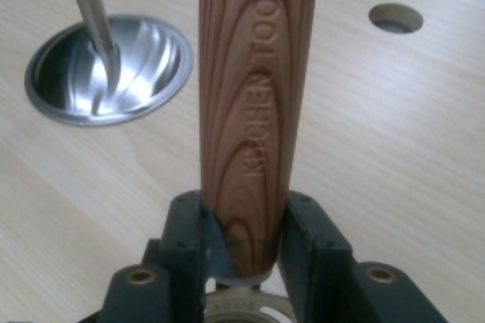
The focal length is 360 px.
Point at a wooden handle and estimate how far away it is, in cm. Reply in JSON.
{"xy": [253, 30], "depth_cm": 7.3}
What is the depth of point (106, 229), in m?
0.234
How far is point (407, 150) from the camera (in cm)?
25.7
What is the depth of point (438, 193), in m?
0.238
